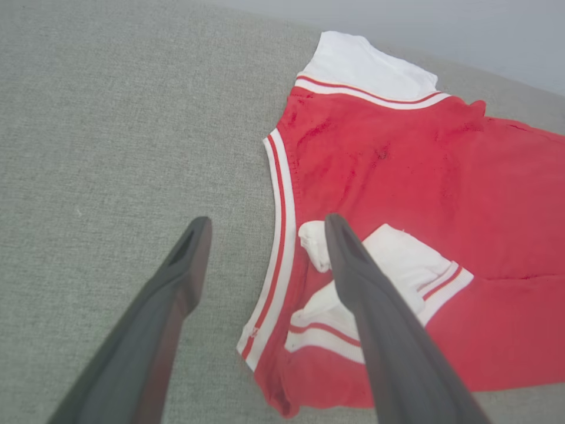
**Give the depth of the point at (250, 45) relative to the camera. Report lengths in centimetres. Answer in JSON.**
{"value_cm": 28.8}

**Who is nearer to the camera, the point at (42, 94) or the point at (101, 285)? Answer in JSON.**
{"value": "point at (101, 285)"}

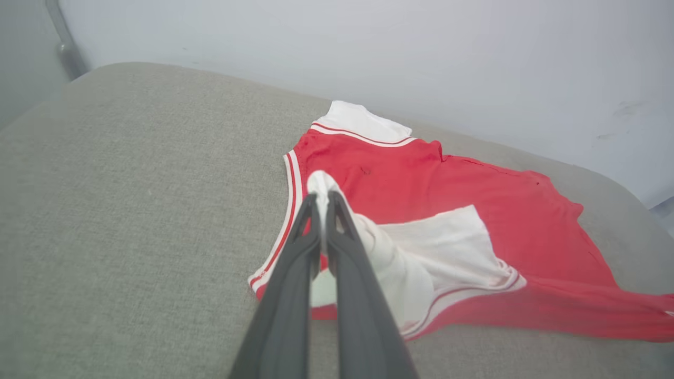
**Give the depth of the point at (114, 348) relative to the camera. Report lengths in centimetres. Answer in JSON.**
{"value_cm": 16.4}

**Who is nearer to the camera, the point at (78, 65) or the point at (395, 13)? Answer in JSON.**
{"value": "point at (395, 13)"}

